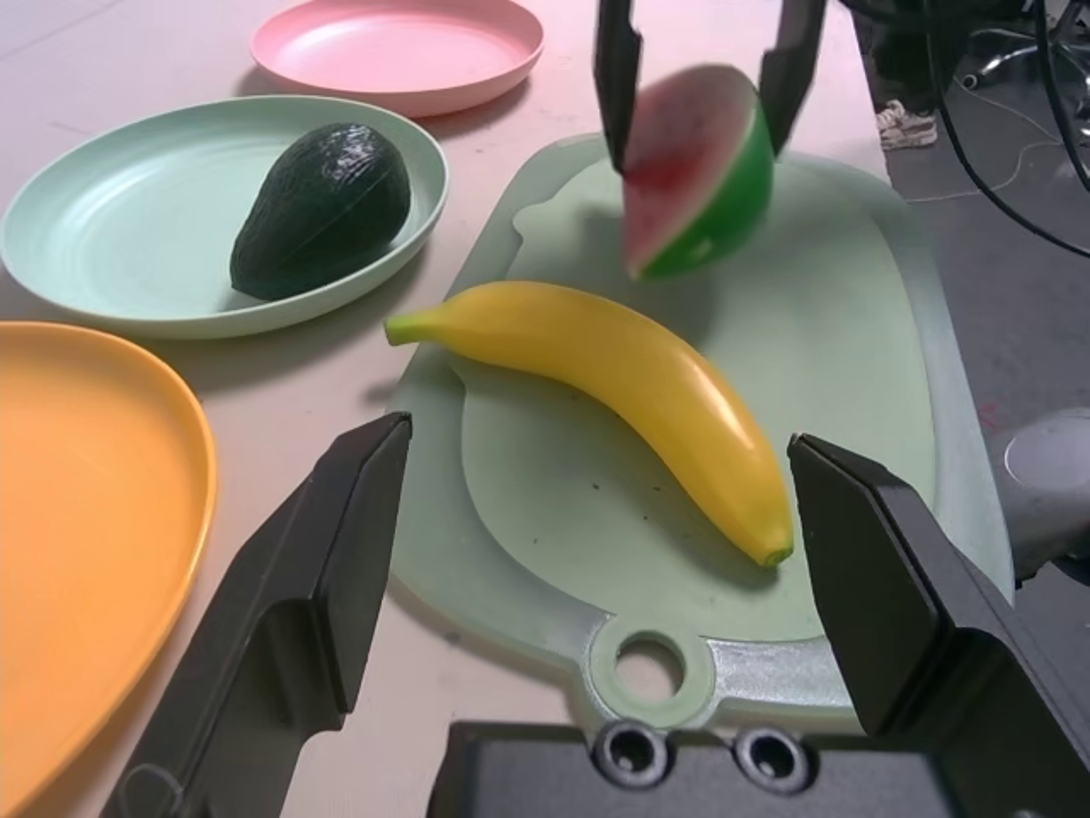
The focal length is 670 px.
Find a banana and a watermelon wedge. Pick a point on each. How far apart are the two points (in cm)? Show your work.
Banana: at (569, 336), depth ≈ 25.1 cm
Watermelon wedge: at (699, 154), depth ≈ 26.5 cm
Difference in the image plane ≈ 9.1 cm
Depth difference = 26.5 − 25.1 = 1.4 cm
Distance = √(difference in the image plane² + depth difference²) = √(9.1² + 1.4²) = 9.2 cm
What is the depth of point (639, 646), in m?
0.20
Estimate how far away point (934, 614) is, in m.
0.08
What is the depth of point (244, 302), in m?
0.30
